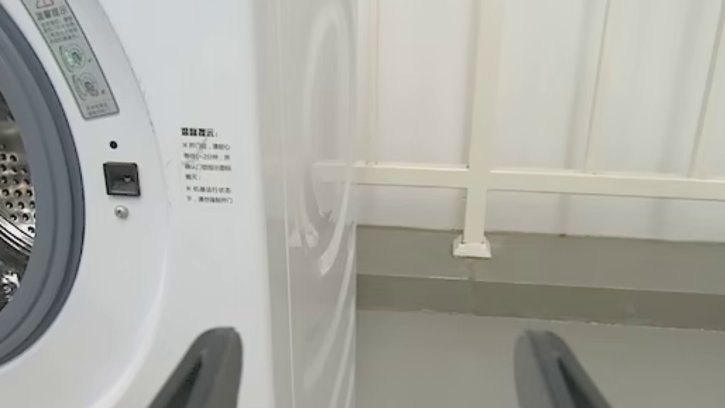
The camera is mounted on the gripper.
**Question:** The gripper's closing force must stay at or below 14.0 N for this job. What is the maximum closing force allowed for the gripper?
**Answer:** 14.0 N

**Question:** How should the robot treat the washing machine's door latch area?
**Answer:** Keep the gripper from knocking or scraping the latch slot, and never force anything into it.

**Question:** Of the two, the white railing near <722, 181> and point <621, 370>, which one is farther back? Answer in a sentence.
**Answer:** Of the white railing near <722, 181> and point <621, 370>, the one sitting further away is the white railing near <722, 181>.

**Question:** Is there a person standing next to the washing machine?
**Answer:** No, nobody is visible beside the machine.

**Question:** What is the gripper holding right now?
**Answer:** Nothing, it is empty.

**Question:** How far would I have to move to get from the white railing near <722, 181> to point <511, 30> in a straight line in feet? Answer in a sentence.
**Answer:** As the crow flies, the white railing near <722, 181> to point <511, 30> is 1.6 feet.

